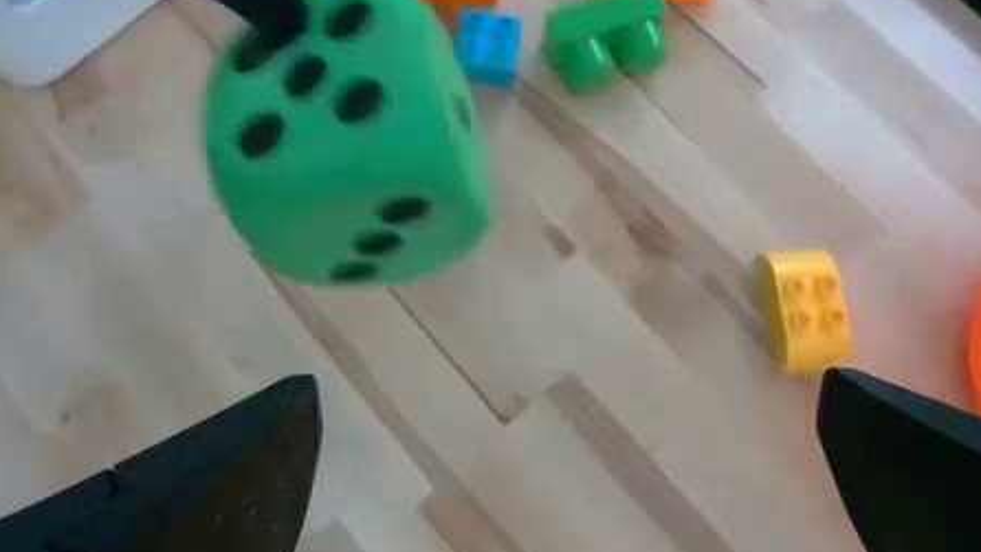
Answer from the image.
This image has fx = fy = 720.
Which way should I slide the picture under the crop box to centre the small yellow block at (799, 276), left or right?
left
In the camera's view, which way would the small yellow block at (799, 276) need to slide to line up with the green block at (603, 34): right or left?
left
